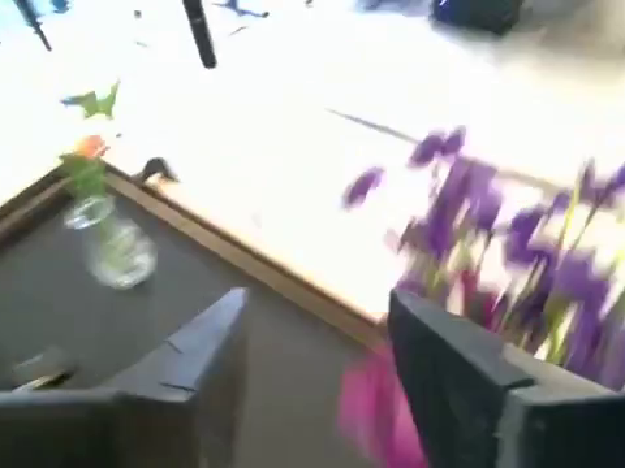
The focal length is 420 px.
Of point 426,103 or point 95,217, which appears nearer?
point 95,217

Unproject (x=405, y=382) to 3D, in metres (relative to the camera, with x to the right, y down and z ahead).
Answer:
(0.021, 0.034, 0.097)

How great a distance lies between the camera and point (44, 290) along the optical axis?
0.583 metres

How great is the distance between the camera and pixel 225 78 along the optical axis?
98.38 inches

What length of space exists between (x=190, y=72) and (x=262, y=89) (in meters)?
0.531

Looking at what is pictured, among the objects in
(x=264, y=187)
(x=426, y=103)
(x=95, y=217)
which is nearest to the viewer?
(x=95, y=217)

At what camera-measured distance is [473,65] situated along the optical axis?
238.3 centimetres

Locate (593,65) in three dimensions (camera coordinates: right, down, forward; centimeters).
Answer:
(148.0, -89.3, 229.4)

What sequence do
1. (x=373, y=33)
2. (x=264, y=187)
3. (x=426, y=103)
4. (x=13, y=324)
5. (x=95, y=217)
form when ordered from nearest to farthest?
1. (x=95, y=217)
2. (x=13, y=324)
3. (x=264, y=187)
4. (x=426, y=103)
5. (x=373, y=33)

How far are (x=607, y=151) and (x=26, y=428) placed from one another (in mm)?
2314

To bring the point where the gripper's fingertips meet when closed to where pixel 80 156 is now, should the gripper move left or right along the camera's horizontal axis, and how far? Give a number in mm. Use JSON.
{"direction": "left", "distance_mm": 227}

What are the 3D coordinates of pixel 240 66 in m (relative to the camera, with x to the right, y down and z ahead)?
(-0.447, -1.027, 2.564)

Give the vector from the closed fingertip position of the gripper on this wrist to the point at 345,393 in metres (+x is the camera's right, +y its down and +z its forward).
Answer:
(0.031, 0.156, 0.355)

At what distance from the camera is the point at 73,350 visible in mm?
522

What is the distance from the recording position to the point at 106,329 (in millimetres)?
536

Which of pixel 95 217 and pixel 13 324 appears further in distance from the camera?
pixel 13 324

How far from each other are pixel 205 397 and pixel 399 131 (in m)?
2.127

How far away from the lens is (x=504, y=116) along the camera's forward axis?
2.102 meters

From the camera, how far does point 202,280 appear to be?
0.572 m

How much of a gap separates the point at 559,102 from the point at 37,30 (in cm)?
272.3

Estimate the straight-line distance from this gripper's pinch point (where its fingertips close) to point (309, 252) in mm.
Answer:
465

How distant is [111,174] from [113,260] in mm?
241

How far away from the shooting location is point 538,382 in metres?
0.064

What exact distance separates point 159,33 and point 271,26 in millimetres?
826

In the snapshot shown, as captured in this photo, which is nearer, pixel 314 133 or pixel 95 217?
pixel 95 217

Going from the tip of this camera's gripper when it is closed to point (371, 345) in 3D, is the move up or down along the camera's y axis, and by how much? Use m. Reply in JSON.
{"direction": "down", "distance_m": 0.112}

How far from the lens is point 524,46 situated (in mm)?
2460
